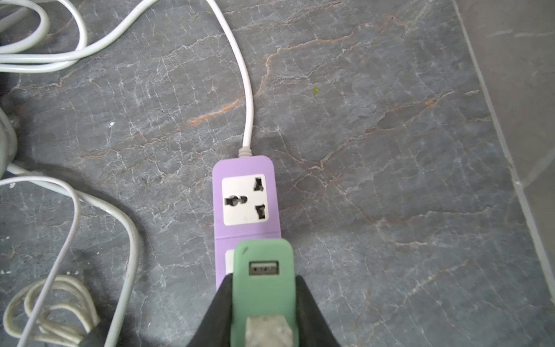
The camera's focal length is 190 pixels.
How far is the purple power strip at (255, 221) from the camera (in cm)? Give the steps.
Actual span ≈ 4.8 cm
Endpoints: (213, 223), (279, 220)
Span in the image = sqrt((279 - 213)^2 + (223 - 220)^2) = 66 px
Depth = focal length * actual span / span in the image = 190 * 4.8 / 66 = 13.8 cm
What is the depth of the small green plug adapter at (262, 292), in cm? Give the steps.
Actual span ≈ 2.5 cm
Endpoints: (232, 292), (295, 292)
Span in the image = 295 - 232 = 63 px
Depth = focal length * actual span / span in the image = 190 * 2.5 / 63 = 7.5 cm
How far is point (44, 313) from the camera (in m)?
0.143
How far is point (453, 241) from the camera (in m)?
0.165
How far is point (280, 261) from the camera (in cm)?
7.9
